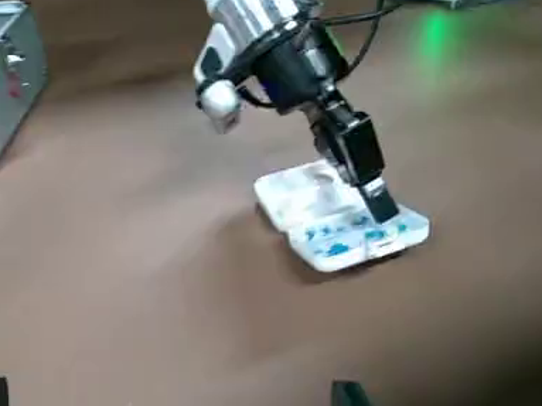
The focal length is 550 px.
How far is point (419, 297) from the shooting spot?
475 mm

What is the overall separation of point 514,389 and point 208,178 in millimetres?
348

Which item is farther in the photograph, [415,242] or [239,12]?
[415,242]

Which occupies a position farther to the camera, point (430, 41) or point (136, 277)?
point (430, 41)

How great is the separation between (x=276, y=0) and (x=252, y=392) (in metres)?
0.283

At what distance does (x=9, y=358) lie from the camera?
42.3 cm

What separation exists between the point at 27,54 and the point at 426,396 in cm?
63.1

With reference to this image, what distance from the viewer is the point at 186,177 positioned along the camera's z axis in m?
0.606

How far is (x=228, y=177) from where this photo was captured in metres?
0.605

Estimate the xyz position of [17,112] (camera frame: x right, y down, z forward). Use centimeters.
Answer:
(-32.9, -11.8, 67.9)

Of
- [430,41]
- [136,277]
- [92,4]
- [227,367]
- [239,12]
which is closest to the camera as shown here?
[239,12]

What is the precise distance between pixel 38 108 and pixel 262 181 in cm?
37.6

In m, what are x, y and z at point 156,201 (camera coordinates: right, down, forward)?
(-0.123, -0.001, 0.576)

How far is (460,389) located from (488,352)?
43 mm

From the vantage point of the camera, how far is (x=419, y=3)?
96.5 cm

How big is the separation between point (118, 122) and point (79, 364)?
1.199 ft

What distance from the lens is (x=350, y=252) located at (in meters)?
0.486

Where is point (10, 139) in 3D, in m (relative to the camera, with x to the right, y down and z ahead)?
(-0.335, -0.082, 0.671)

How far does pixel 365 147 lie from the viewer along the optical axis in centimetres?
42.6

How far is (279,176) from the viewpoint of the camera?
1.786 feet

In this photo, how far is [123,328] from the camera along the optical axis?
44.8 centimetres

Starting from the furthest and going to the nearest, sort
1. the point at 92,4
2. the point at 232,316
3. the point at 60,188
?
the point at 92,4 → the point at 60,188 → the point at 232,316

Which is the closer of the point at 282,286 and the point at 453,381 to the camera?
the point at 453,381
